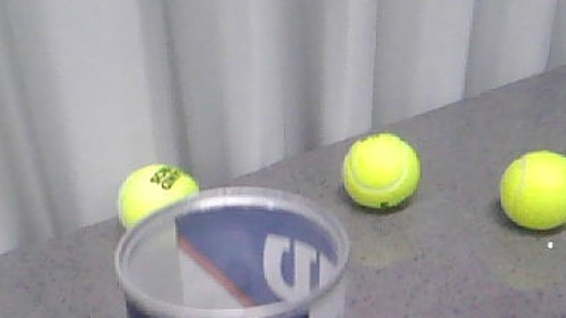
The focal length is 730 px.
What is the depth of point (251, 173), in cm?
73.3
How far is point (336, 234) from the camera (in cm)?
24.1
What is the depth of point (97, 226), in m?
0.657
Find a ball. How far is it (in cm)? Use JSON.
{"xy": [542, 185], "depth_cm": 59.2}
